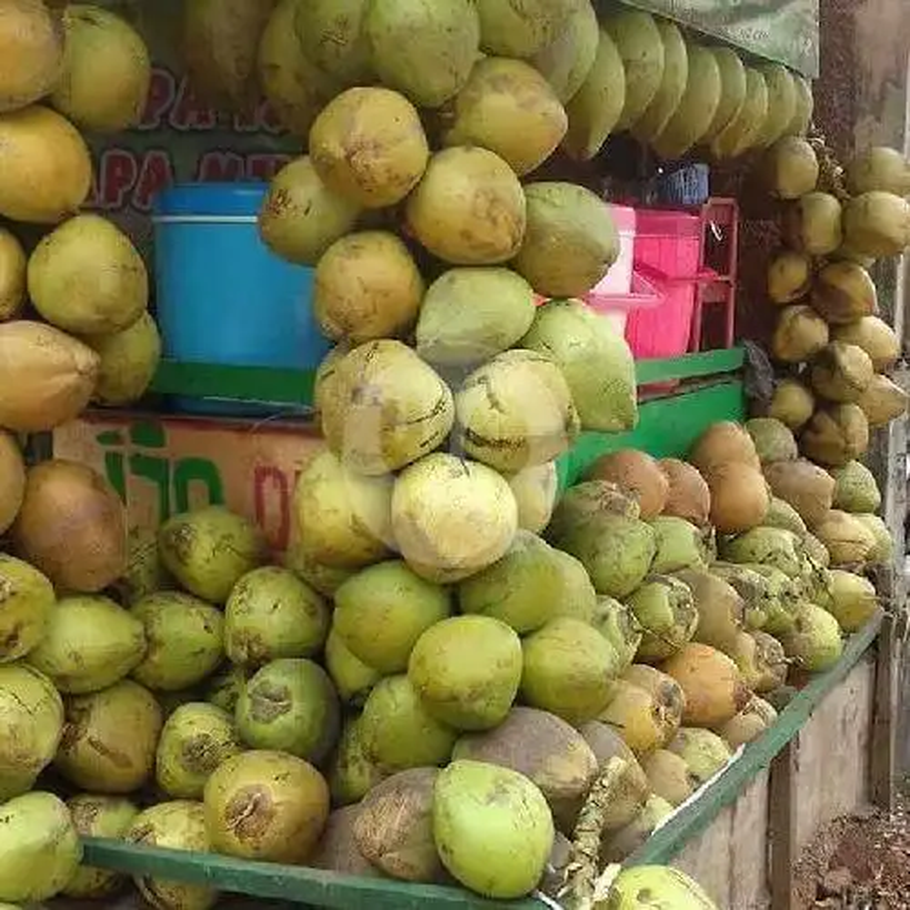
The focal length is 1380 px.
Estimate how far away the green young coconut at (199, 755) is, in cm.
223.0
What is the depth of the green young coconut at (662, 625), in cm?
274.8
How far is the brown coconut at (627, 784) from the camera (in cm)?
214.8
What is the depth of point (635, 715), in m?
2.41
